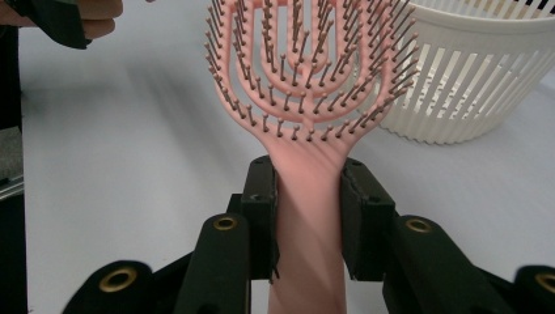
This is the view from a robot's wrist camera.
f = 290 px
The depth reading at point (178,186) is 8.5 inches.
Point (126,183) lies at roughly 8.7 inches from the camera.
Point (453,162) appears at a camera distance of 8.2 inches.
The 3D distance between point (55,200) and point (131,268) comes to 8.4 inches.
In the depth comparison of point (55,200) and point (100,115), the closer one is point (55,200).
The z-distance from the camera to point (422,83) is 7.0 inches.
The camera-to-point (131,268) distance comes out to 2.3 inches.
